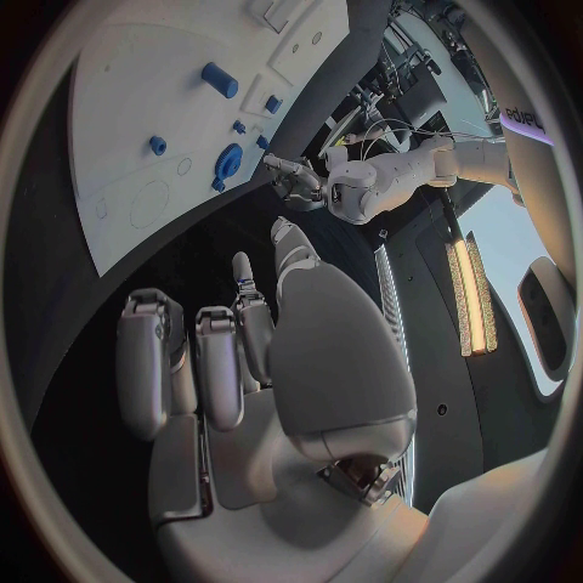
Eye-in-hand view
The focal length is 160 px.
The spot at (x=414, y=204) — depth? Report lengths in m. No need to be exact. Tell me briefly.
2.0 metres.
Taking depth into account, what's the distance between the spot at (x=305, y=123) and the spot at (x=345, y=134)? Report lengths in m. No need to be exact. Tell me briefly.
The distance is about 1.4 metres.
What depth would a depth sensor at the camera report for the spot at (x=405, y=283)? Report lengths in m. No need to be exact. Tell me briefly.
The spot at (x=405, y=283) sits about 1.7 metres away.
